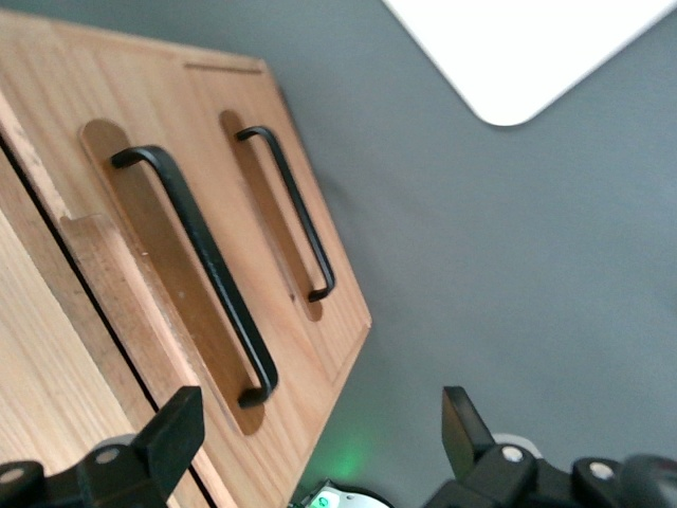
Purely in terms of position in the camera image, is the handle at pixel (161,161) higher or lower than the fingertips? higher
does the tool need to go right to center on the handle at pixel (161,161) no
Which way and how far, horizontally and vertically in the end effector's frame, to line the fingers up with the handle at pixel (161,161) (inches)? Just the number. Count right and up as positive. [-3.5, 3.7]
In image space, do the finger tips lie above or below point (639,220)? below
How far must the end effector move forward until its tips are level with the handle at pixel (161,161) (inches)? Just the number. 3.1
